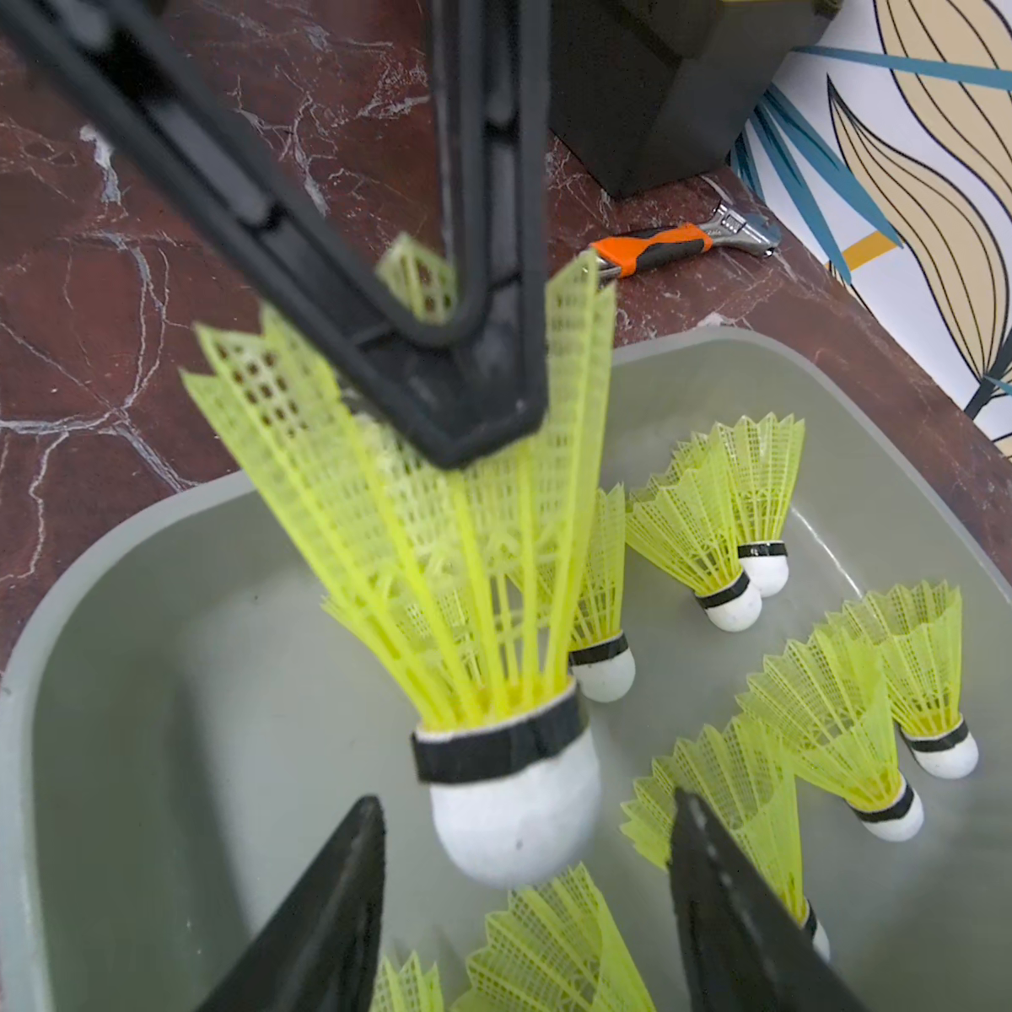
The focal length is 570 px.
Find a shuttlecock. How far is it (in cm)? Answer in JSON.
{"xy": [819, 693], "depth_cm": 26.3}
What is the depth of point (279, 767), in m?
0.200
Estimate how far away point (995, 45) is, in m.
0.377
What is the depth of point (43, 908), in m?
0.125
